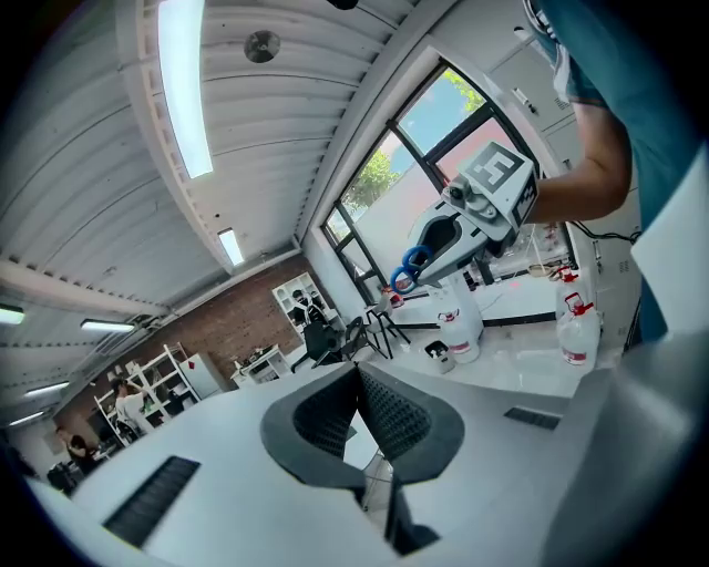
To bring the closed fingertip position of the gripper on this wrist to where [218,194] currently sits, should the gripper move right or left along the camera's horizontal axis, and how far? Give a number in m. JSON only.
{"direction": "left", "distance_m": 2.348}

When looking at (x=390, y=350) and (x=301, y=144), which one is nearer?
(x=301, y=144)

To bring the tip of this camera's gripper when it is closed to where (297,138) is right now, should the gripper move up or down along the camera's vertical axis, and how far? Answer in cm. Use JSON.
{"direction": "up", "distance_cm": 237.6}

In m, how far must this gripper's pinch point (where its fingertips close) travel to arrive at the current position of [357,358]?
4.199

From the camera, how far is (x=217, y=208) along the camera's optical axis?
2465mm

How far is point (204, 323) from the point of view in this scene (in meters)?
4.302

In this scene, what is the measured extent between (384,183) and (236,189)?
280.9 centimetres

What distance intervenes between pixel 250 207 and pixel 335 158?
80.39 inches

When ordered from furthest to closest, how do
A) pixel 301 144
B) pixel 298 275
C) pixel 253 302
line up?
pixel 298 275, pixel 253 302, pixel 301 144

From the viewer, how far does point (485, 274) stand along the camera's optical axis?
2306 millimetres

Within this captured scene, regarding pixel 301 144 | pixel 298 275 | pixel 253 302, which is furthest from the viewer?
pixel 298 275

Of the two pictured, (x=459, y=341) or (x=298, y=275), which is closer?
(x=459, y=341)

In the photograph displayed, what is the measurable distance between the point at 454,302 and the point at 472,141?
7.691ft

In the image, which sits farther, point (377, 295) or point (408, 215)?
point (377, 295)

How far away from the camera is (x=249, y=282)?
17.351 feet

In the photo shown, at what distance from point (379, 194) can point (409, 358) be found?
10.946 feet

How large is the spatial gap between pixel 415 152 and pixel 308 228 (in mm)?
4005

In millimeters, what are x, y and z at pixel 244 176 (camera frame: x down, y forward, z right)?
(-1747, 2267, -1889)

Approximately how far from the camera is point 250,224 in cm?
363.9

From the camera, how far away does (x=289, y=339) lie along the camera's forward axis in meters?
5.461

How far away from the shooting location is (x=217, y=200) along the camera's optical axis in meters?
2.320

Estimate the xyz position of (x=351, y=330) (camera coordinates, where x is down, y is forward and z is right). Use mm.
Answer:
(1137, 3645, -97)

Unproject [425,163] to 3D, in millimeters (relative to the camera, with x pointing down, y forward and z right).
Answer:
(-1846, 2235, 1105)

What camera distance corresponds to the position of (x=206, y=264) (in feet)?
12.050

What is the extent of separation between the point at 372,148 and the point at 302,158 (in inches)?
53.41

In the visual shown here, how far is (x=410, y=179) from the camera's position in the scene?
8.768 ft

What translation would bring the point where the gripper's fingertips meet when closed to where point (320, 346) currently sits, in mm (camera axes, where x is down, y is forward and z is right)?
(1154, 2781, -649)
